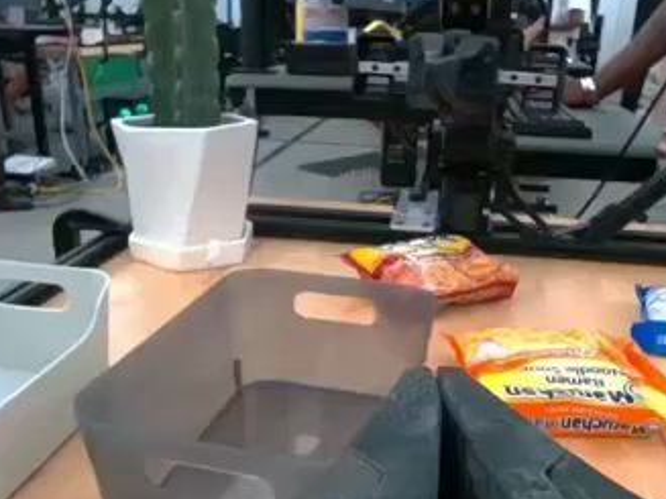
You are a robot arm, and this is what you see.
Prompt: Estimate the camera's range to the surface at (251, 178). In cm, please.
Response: about 70.0 cm

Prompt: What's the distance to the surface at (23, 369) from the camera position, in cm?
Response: about 46.5 cm

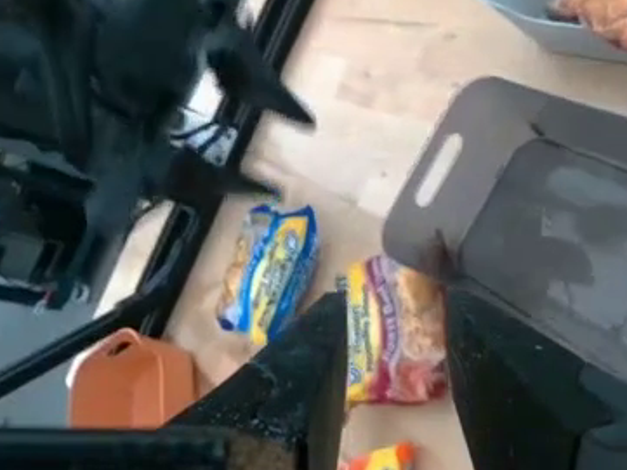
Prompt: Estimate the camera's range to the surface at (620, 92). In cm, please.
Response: about 37.6 cm

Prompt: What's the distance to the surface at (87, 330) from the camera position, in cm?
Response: about 64.3 cm

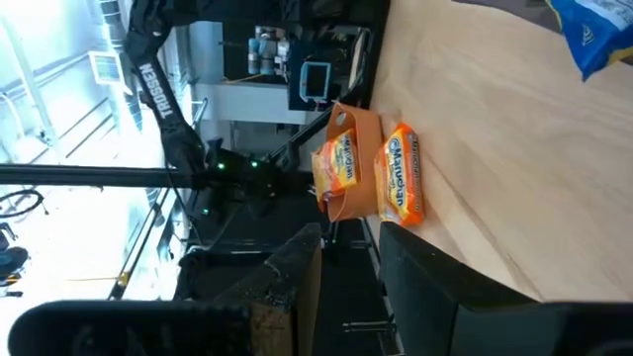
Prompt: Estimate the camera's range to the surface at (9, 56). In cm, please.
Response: about 249.9 cm

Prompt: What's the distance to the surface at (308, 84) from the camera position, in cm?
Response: about 261.5 cm

